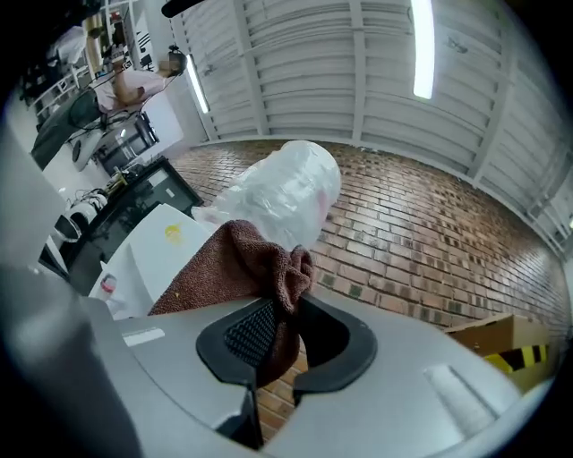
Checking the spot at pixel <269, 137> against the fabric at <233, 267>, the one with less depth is the fabric at <233, 267>.
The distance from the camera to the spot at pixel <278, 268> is 0.096 metres.
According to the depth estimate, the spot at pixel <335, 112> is 1.438 metres from the camera.
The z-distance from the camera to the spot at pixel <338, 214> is 0.694 metres.
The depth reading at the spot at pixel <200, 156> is 1.851 metres.
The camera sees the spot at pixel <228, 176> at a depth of 1.137 metres.
